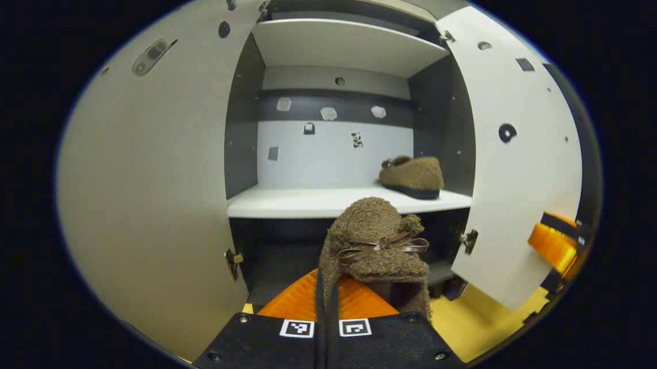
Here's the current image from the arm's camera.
### Please compute the straight-line distance between the spot at pixel [255, 205] and the spot at pixel [236, 157]. Use metres.
approx 0.134 m

### Where along the depth axis is the spot at pixel [306, 179], counting from the camera (metres)?
I'd say 0.514 m.

### camera to the spot at pixel [236, 157] distance pls
Use metres.
The camera is 0.321 m from the spot at pixel [236, 157].

### What depth does the camera see the spot at pixel [181, 153] at (metres)?
Estimated at 0.123 m.

### I'd like the distance from the camera to the spot at pixel [185, 278]. Use metres.
The camera is 0.105 m from the spot at pixel [185, 278].

### So is the spot at pixel [302, 230] further from the camera than 1 m, would you say? Reply YES or NO.
NO

### Camera-to-spot at pixel [340, 172] range (metres)?
The camera is 0.523 m from the spot at pixel [340, 172].

